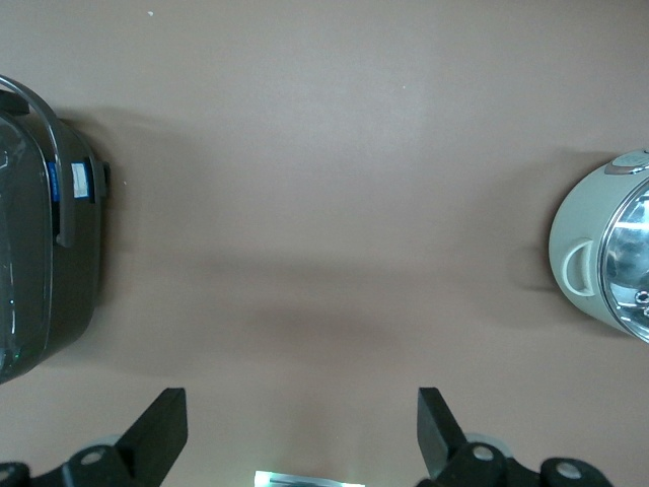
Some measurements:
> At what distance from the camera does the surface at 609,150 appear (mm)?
about 572 mm
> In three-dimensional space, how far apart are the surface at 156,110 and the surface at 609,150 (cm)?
about 67.0 cm
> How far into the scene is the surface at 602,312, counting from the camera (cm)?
about 50.8 cm
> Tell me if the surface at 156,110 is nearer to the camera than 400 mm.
no
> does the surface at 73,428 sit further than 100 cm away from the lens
no
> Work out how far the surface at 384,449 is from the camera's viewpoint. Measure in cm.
about 66.4 cm
